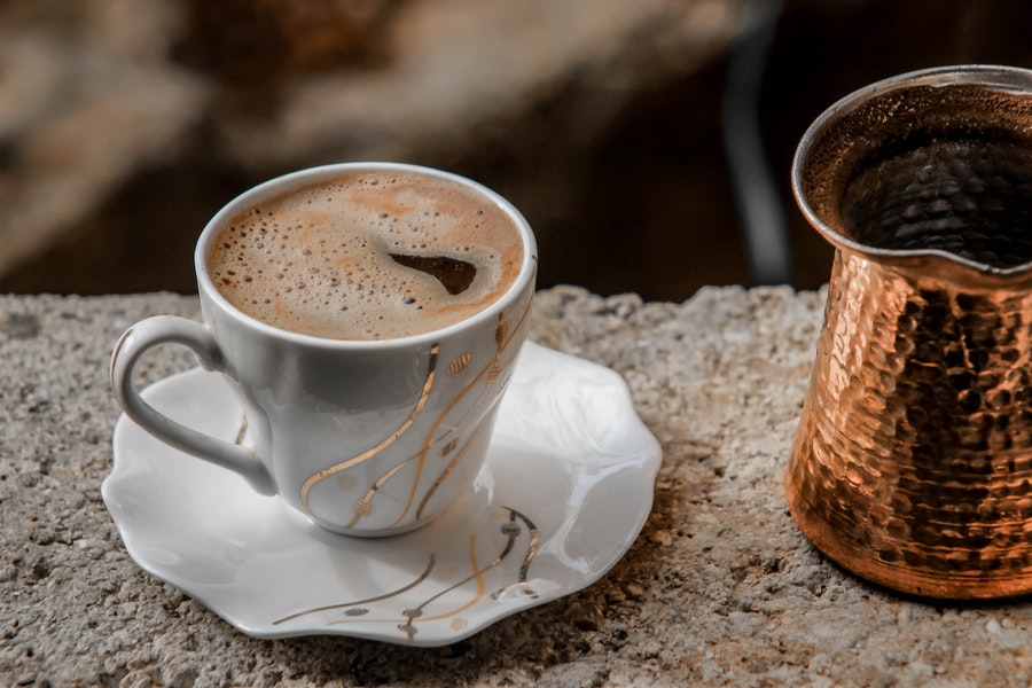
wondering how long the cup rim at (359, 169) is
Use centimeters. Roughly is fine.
7 centimeters.
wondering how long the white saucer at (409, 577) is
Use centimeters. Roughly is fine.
11 centimeters.
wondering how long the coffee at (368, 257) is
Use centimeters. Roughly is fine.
6 centimeters.
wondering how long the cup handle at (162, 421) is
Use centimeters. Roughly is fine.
4 centimeters.
